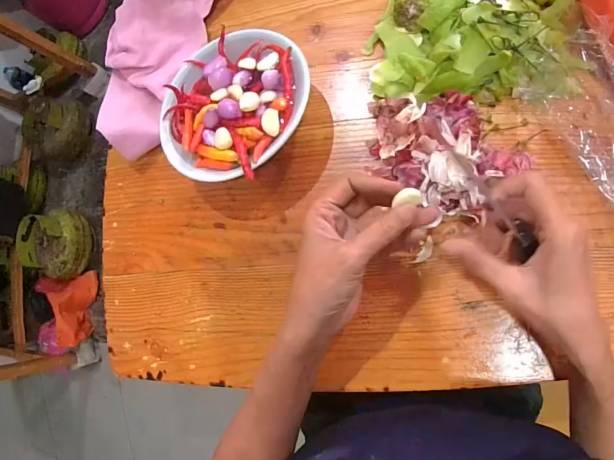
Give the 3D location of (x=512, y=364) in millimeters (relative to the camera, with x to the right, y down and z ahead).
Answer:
(182, 121, 312)

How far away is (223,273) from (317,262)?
16.4cm

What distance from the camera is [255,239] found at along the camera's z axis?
400 mm

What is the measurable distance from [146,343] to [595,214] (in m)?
0.491

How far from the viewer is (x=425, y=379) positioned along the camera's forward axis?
1.100ft

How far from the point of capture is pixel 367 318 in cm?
35.4

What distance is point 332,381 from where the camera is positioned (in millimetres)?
357

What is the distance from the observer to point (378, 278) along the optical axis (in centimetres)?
35.5

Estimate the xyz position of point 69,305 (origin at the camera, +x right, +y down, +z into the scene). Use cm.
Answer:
(-87.3, 24.1, 124.8)

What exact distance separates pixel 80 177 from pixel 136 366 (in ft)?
4.369

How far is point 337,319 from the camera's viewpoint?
0.923 ft

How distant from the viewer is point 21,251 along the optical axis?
3.742 ft

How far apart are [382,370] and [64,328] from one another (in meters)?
1.273

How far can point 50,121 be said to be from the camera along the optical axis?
1.206 meters

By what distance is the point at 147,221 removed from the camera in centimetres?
44.5

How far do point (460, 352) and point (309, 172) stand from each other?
8.78 inches

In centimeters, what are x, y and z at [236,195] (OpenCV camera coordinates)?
(-7.4, -3.6, 41.3)
